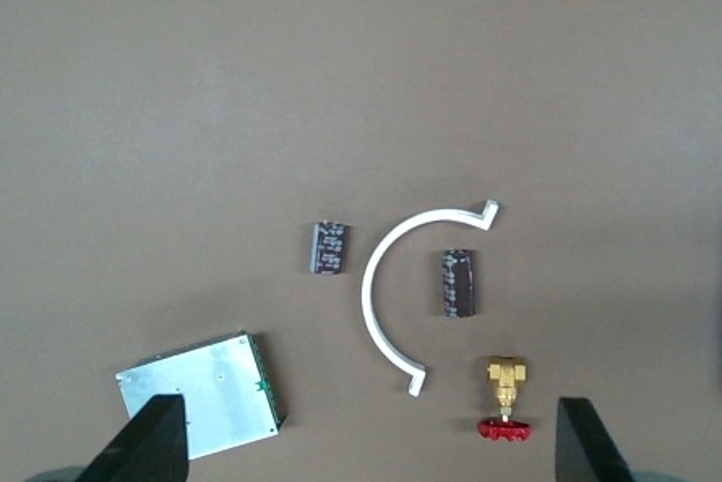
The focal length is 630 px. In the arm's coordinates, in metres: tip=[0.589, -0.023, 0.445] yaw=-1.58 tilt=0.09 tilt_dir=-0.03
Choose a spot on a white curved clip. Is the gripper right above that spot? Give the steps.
White curved clip: pixel (446, 215)
Spot straight below the gripper: (401, 258)
Offset right in the picture ≈ 0.045 m
Offset up in the picture ≈ 0.043 m
Picture right, in the arm's axes = (cos(yaw), sin(yaw)) = (cos(-1.58), sin(-1.58)) = (-0.009, -1.000)
Picture up, in the arm's axes = (-sin(yaw), cos(yaw)) = (1.000, -0.009)
Move = offset right * picture right + offset up * picture up = 0.045 * (-0.009, -1.000) + 0.043 * (1.000, -0.009) = (0.043, -0.045) m
Goal = tip + move = (0.589, -0.023) + (0.043, -0.045) = (0.632, -0.068) m
Distance to move = sqrt(0.043^2 + (-0.045)^2) = 0.062 m
Lined up (within 0.02 m)? 0.062 >= 0.02, so no
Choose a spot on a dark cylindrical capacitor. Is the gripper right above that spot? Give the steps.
Dark cylindrical capacitor: pixel (458, 260)
Spot straight below the gripper: (401, 258)
Offset right in the picture ≈ 0.054 m
Offset up in the picture ≈ 0.000 m
Picture right, in the arm's axes = (cos(yaw), sin(yaw)) = (cos(-1.58), sin(-1.58)) = (-0.009, -1.000)
Picture up, in the arm's axes = (-sin(yaw), cos(yaw)) = (1.000, -0.009)
Move = offset right * picture right + offset up * picture up = 0.054 * (-0.009, -1.000) + 0.000 * (1.000, -0.009) = (0.000, -0.054) m
Goal = tip + move = (0.589, -0.023) + (0.000, -0.054) = (0.589, -0.077) m
Distance to move = sqrt(0.000^2 + (-0.054)^2) = 0.054 m
Lined up (within 0.02 m)? 0.054 >= 0.02, so no
